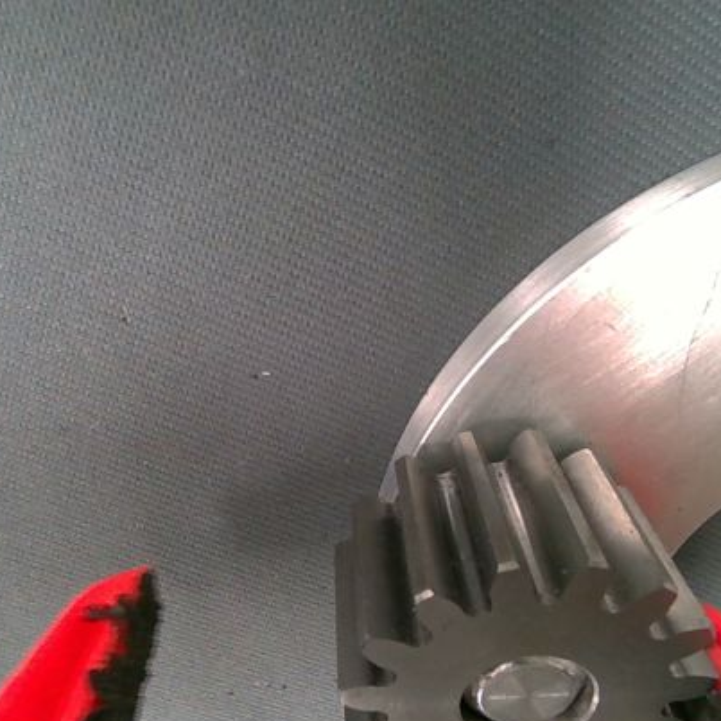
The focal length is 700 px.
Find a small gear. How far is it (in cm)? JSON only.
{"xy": [524, 632], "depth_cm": 7.4}
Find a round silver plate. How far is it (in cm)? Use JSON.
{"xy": [703, 341], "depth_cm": 8.8}
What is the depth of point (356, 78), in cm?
7.7
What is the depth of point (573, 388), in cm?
9.2
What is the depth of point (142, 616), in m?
0.09
